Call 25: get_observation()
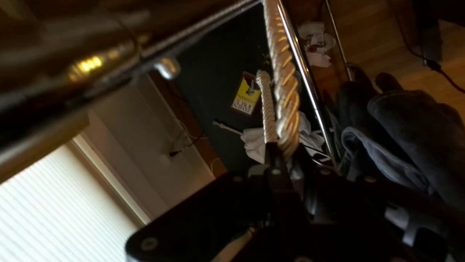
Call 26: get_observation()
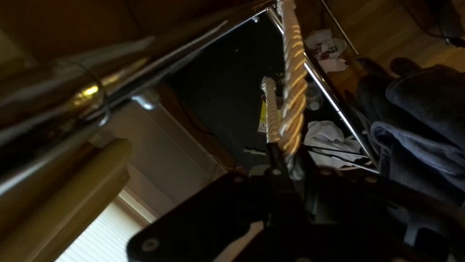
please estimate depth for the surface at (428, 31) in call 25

About 4.0 feet

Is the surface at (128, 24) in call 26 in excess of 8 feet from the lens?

No

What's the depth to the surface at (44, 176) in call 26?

About 2.6 feet

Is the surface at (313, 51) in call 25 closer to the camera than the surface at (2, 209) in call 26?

No

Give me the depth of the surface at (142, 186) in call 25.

About 4.5 feet

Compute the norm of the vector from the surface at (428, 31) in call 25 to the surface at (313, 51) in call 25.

About 1.7 feet

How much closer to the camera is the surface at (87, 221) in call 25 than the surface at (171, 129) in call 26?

2.4 feet

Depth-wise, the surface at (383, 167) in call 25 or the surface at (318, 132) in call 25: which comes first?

The surface at (383, 167) in call 25

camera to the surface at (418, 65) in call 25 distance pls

About 4.6 feet

